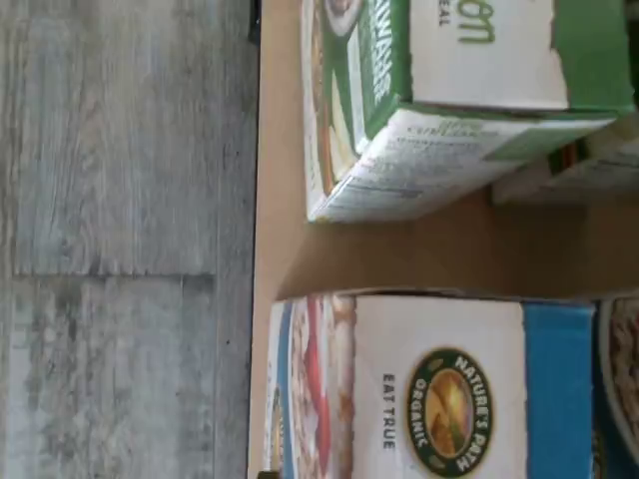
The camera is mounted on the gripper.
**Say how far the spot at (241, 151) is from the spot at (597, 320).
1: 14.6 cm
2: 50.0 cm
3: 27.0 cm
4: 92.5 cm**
3

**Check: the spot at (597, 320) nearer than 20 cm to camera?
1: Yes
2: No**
2

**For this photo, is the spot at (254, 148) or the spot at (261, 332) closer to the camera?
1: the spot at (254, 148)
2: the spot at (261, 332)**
2

